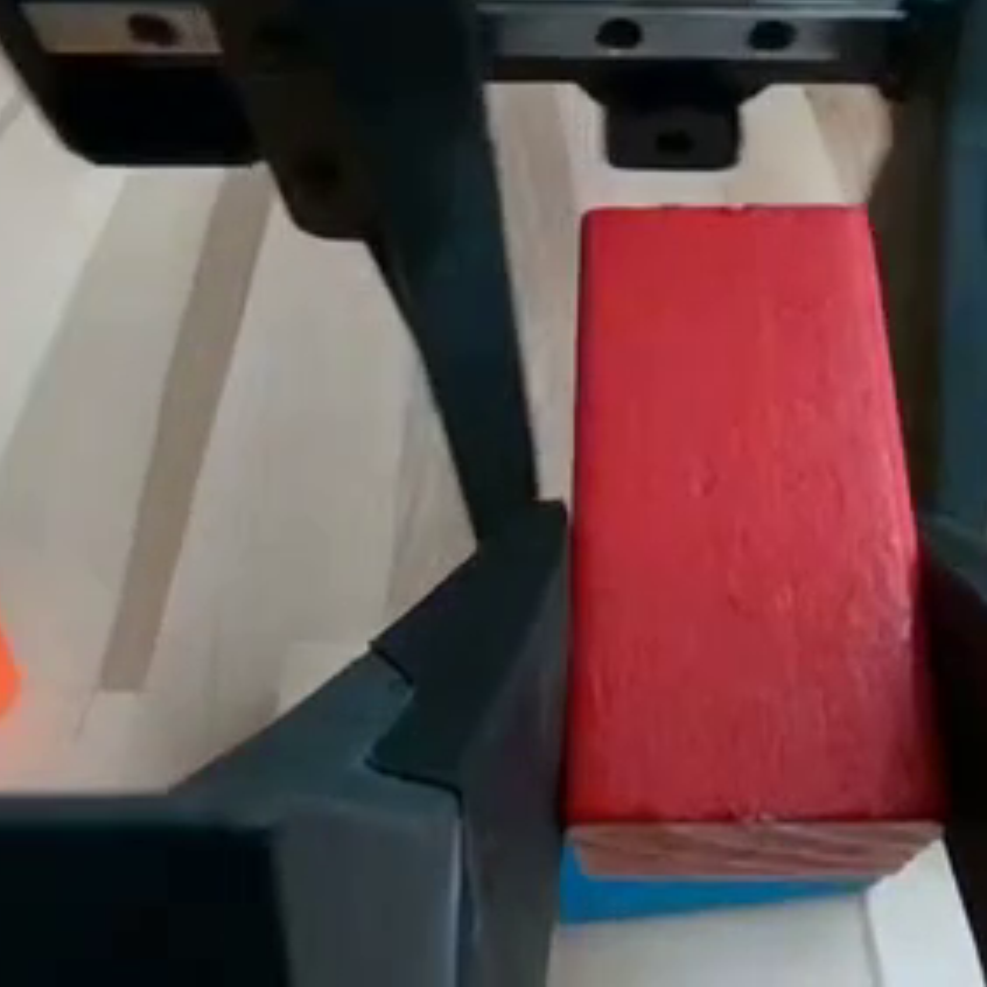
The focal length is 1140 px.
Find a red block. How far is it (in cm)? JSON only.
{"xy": [750, 722], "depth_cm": 8.8}
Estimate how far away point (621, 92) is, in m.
0.170
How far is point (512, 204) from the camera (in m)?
0.347
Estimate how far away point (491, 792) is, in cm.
7.0
